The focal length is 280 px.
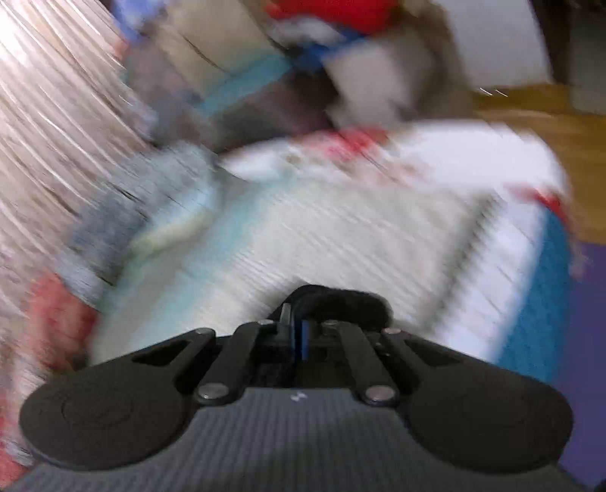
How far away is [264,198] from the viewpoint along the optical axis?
453mm

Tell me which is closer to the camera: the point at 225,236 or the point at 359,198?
the point at 359,198

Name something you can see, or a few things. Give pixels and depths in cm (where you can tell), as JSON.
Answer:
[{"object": "wooden floor", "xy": [549, 125]}, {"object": "bed cover", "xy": [322, 235], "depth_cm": 31.5}]

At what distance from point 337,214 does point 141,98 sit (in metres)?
1.201

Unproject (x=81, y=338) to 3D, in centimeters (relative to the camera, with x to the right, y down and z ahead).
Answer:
(-57.6, 25.9, 56.5)

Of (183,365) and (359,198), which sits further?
(359,198)

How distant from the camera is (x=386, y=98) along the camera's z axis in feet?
1.425

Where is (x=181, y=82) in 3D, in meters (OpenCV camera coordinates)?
(-0.315, -0.443, 0.642)

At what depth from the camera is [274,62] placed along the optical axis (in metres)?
0.495

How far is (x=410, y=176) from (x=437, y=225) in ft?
0.301

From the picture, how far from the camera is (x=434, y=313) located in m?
0.193

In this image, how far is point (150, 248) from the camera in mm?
650

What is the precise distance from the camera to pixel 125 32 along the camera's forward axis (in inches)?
18.93

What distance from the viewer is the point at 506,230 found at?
0.652 feet

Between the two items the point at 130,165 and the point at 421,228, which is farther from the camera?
the point at 130,165

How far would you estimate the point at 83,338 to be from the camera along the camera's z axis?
569 mm

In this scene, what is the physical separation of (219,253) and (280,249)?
137mm

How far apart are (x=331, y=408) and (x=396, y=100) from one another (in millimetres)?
513
